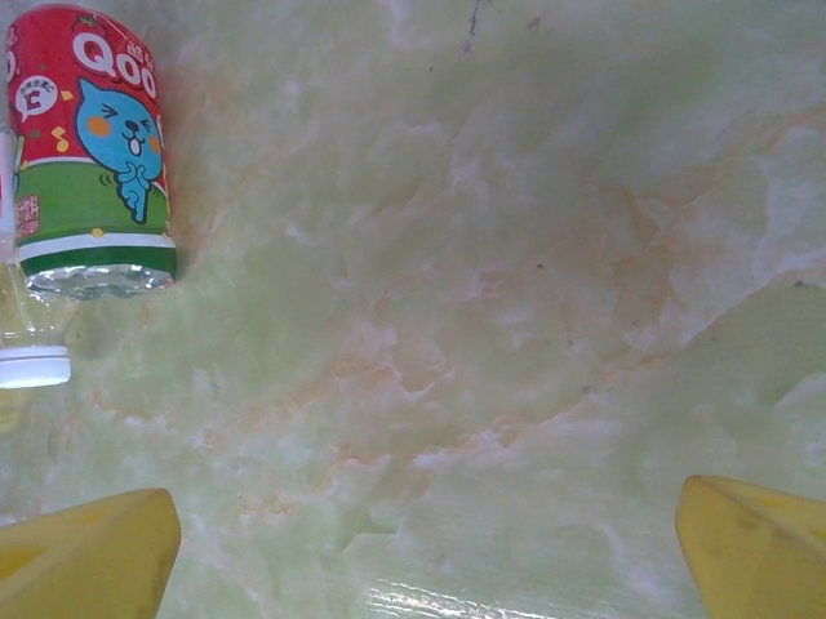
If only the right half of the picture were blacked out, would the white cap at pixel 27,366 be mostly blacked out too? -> no
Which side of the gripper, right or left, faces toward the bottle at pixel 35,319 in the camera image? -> left
